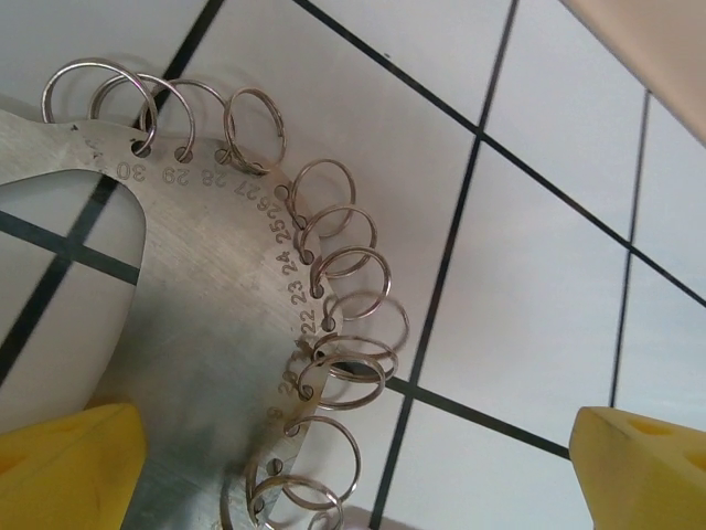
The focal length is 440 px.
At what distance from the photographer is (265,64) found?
129mm

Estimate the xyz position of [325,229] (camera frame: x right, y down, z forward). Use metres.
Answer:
(-0.007, -0.011, 0.130)

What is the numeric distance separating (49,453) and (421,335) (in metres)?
0.101

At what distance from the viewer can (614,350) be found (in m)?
0.188

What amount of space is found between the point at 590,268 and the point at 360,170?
0.383 feet

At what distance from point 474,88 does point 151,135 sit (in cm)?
12.2

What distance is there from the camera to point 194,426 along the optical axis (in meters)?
0.105

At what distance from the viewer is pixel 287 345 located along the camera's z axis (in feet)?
0.391

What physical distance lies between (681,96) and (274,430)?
29.7cm

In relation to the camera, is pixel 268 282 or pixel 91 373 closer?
pixel 91 373

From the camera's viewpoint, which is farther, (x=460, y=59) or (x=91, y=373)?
(x=460, y=59)

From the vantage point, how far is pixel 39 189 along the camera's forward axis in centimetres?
9.7

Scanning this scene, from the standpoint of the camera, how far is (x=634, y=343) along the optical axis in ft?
0.641

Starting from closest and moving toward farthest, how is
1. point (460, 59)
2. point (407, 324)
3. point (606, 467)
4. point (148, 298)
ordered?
1. point (606, 467)
2. point (148, 298)
3. point (407, 324)
4. point (460, 59)

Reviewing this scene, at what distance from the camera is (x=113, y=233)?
10.3cm

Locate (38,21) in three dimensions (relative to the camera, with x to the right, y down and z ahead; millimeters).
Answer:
(-74, -58, 102)

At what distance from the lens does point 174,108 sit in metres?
0.114

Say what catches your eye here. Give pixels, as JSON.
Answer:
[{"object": "keyring", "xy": [319, 360]}]
